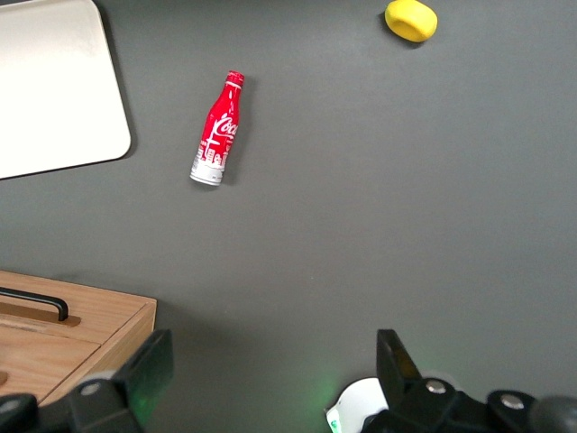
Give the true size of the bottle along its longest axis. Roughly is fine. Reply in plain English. I'd guess 19 cm.
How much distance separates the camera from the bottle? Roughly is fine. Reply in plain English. That's 56 cm.
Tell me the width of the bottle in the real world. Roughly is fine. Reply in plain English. Maybe 5 cm.
